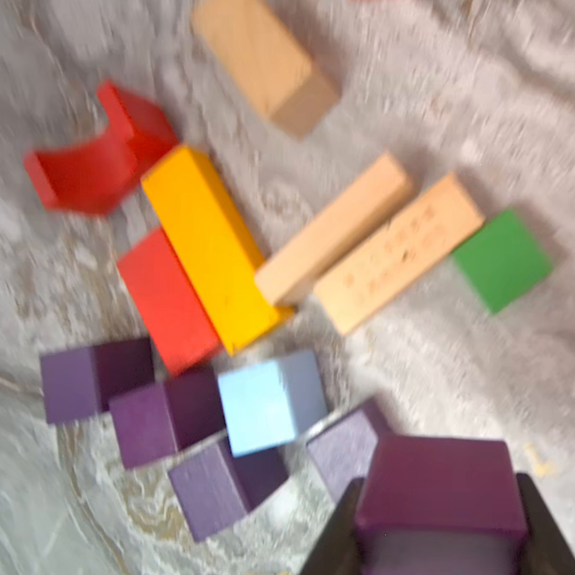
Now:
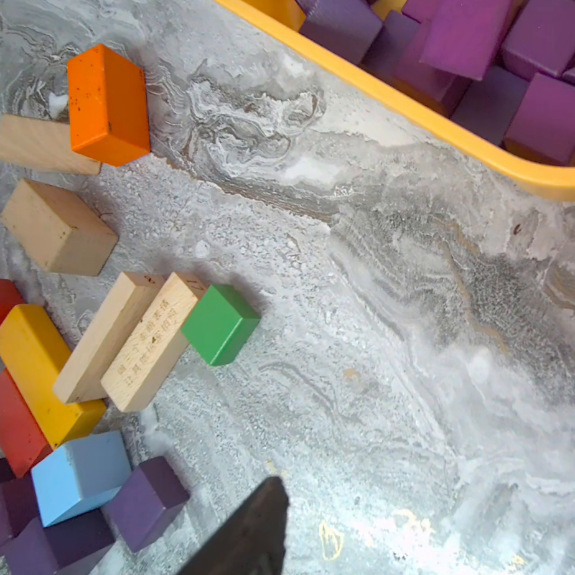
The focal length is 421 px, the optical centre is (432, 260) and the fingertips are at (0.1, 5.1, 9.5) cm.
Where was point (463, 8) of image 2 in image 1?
out of view
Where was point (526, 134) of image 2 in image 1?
out of view
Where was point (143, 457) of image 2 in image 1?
[343, 390]
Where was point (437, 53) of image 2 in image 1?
out of view
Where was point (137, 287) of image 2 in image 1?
[404, 182]
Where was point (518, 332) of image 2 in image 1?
out of view
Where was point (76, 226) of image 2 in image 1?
[312, 66]
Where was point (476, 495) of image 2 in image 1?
out of view
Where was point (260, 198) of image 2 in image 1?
out of view
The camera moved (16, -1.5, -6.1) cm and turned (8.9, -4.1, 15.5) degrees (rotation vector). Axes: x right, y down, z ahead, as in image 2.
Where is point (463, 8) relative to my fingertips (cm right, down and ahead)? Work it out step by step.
Match in image 1: out of view, so can't triangulate
Estimated depth ≈ 17.7 cm
Right of the camera ≈ 1.3 cm
Down from the camera ≈ -9.9 cm
From the fingertips = (right, down, depth) - fingertips = (1.3, -9.9, 17.7) - (0.1, 5.1, 9.5) = (1.2, -15.0, 8.2) cm
If I closed now, would that point be between the fingertips? no
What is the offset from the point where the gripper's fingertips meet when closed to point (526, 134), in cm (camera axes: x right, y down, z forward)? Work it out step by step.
Match in image 1: out of view, so can't triangulate
Estimated depth ≈ 17.2 cm
Right of the camera ≈ 3.9 cm
Down from the camera ≈ -4.8 cm
From the fingertips = (right, down, depth) - fingertips = (3.9, -4.8, 17.2) - (0.1, 5.1, 9.5) = (3.8, -9.9, 7.7) cm
If I closed now, would that point be between the fingertips? no
